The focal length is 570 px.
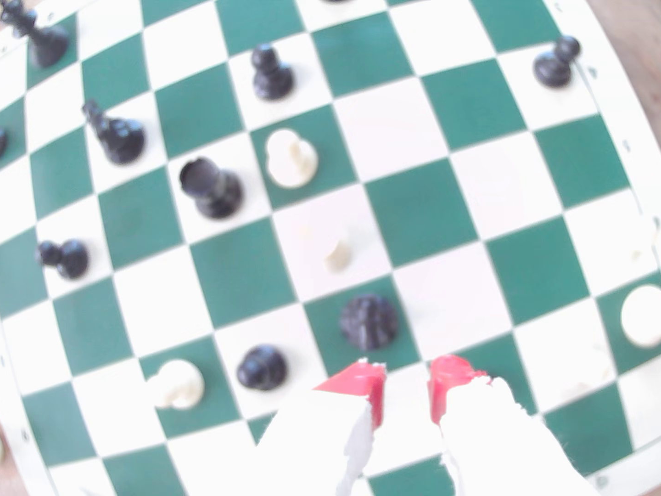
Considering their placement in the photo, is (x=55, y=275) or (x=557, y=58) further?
(x=55, y=275)

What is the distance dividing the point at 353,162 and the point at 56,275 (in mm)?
143

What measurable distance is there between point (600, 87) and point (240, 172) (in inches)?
6.37

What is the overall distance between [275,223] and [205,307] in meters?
0.043

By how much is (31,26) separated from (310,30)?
14.3 centimetres

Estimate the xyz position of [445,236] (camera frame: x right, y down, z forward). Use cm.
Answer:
(4.4, -0.4, 21.7)

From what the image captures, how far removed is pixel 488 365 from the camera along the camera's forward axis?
0.208m

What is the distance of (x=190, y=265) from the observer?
223mm

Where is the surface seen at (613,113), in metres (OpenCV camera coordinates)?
(0.124, -0.061, 0.218)

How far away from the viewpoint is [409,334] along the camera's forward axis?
0.212 meters

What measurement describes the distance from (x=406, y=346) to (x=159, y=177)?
12.4 cm

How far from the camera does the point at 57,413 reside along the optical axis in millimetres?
219

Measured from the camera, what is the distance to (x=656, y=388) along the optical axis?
0.656 ft

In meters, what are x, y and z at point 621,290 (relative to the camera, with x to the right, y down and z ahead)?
(0.119, 0.017, 0.207)

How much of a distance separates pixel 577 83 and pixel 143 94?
7.68 inches

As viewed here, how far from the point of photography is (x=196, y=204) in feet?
0.708

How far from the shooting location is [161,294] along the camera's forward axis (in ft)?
0.729

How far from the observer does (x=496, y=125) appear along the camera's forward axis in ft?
0.728

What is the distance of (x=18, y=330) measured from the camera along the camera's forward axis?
22.6 centimetres

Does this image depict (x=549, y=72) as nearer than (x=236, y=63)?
Yes
